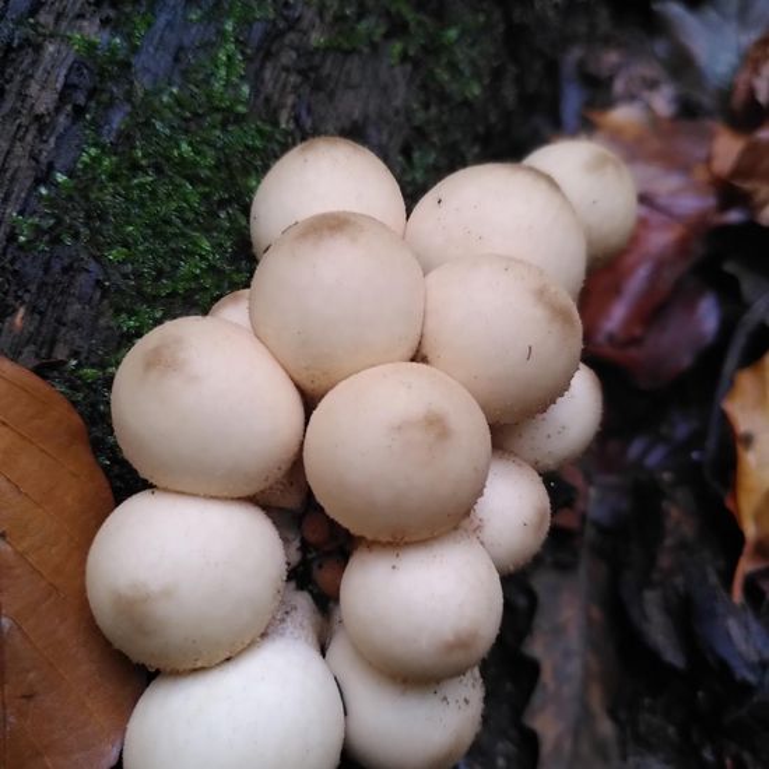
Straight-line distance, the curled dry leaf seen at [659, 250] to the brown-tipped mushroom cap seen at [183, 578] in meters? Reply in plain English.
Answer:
The segment joining the curled dry leaf seen at [659, 250] and the brown-tipped mushroom cap seen at [183, 578] has a length of 0.134 m.
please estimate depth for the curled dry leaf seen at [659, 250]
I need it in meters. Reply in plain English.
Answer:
From where the picture was taken, the curled dry leaf seen at [659, 250] is about 0.282 m away.
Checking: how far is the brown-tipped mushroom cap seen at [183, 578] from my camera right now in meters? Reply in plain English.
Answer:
The depth of the brown-tipped mushroom cap seen at [183, 578] is 0.185 m.
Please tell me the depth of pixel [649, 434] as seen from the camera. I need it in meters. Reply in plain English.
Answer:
In this image, the depth of pixel [649, 434] is roughly 0.282 m.
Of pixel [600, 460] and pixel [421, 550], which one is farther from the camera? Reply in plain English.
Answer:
Ranking pixel [421, 550] and pixel [600, 460] by depth, the farther comes out as pixel [600, 460].
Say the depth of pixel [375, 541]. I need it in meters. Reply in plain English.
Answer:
The camera is separated from pixel [375, 541] by 0.195 m.
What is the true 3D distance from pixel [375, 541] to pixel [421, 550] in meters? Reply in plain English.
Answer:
Taking depth into account, pixel [375, 541] and pixel [421, 550] are 0.007 m apart.
